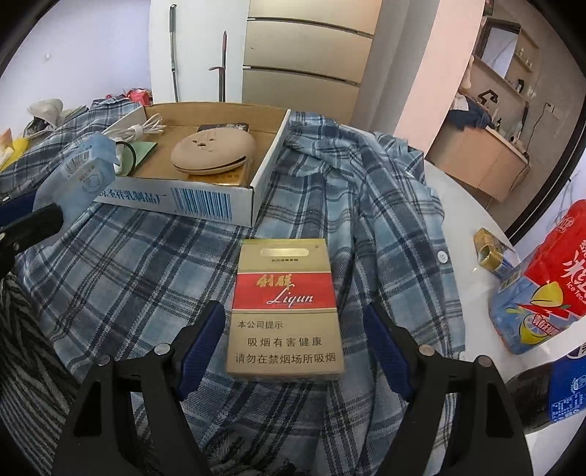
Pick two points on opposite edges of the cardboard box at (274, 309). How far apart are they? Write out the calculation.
Physical span ≈ 5.4 cm
Edges: (232, 310), (336, 309)
Apparent span = √((336 − 232)² + (310 − 309)²) = 104 px
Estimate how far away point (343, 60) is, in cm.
68.5
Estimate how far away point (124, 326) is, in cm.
11.5
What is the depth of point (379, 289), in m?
0.144
